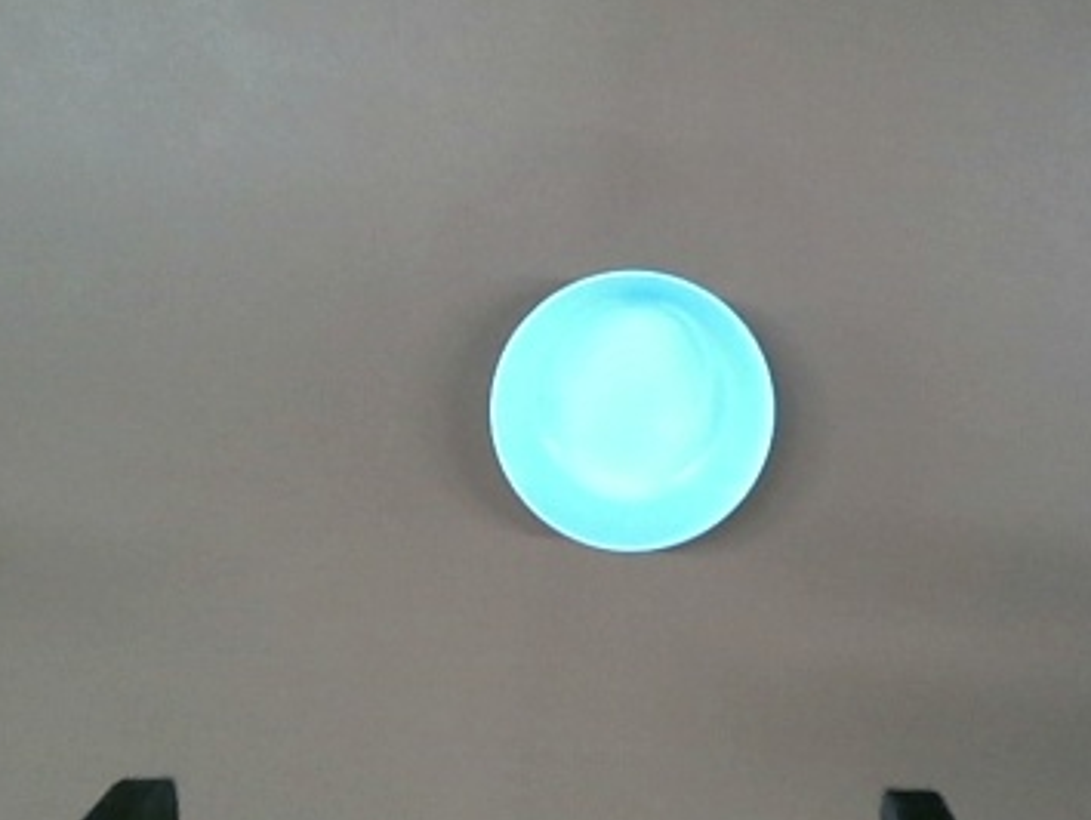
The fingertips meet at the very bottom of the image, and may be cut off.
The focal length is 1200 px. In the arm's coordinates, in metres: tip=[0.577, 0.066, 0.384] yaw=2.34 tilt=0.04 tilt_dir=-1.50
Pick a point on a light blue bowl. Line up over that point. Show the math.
Light blue bowl: pixel (633, 389)
Where the gripper would land: (613, 436)
Error right in the picture ≈ 0.010 m
Error up in the picture ≈ 0.021 m
Picture right, in the arm's axes = (cos(yaw), sin(yaw)) = (cos(2.34), sin(2.34)) = (-0.696, 0.718)
Picture up, in the arm's axes = (-sin(yaw), cos(yaw)) = (-0.718, -0.696)
Move = error right × picture right + error up × picture up = 0.010 × (-0.696, 0.718) + 0.021 × (-0.718, -0.696) = (-0.022, -0.007) m
Goal = tip + move = (0.577, 0.066) + (-0.022, -0.007) = (0.555, 0.059) m
Distance to move = √((-0.022)² + (-0.007)²) = 0.023 m
Lined up before moving (within 0.02 m)? 0.023 ≥ 0.02, so no
